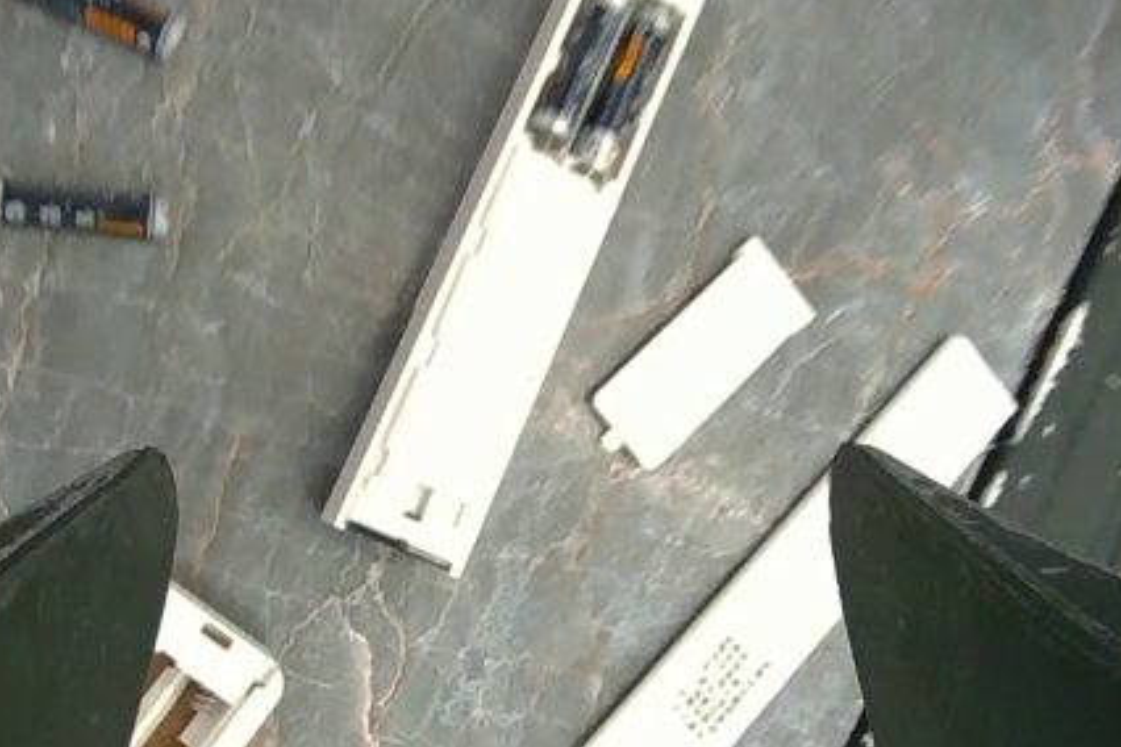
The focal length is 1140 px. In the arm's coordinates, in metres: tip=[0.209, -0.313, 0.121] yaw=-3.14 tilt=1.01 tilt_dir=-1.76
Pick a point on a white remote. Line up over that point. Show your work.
White remote: at (482, 316)
Where the gripper would land: (372, 462)
Offset right in the picture ≈ 0.023 m
Offset up in the picture ≈ 0.031 m
Picture right, in the arm's axes = (cos(yaw), sin(yaw)) = (cos(-3.14), sin(-3.14)) = (-1.000, -0.002)
Picture up, in the arm's axes = (-sin(yaw), cos(yaw)) = (0.002, -1.000)
Move = offset right · picture right + offset up · picture up = 0.023 · (-1.000, -0.002) + 0.031 · (0.002, -1.000) = (-0.023, -0.031) m
New position = tip + move = (0.209, -0.313) + (-0.023, -0.031) = (0.186, -0.344) m
Length of the move = √((-0.023)² + (-0.031)²) = 0.039 m
Already lined up (within 0.02 m)? 0.039 ≥ 0.02, so no
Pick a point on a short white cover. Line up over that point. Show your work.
Short white cover: at (703, 353)
Where the gripper would land: (372, 462)
Offset right in the picture ≈ 0.086 m
Offset up in the picture ≈ 0.026 m
Picture right, in the arm's axes = (cos(yaw), sin(yaw)) = (cos(-3.14), sin(-3.14)) = (-1.000, -0.002)
Picture up, in the arm's axes = (-sin(yaw), cos(yaw)) = (0.002, -1.000)
Move = offset right · picture right + offset up · picture up = 0.086 · (-1.000, -0.002) + 0.026 · (0.002, -1.000) = (-0.086, -0.026) m
New position = tip + move = (0.209, -0.313) + (-0.086, -0.026) = (0.123, -0.339) m
Length of the move = √((-0.086)² + (-0.026)²) = 0.090 m
Already lined up (within 0.02 m)? 0.090 ≥ 0.02, so no
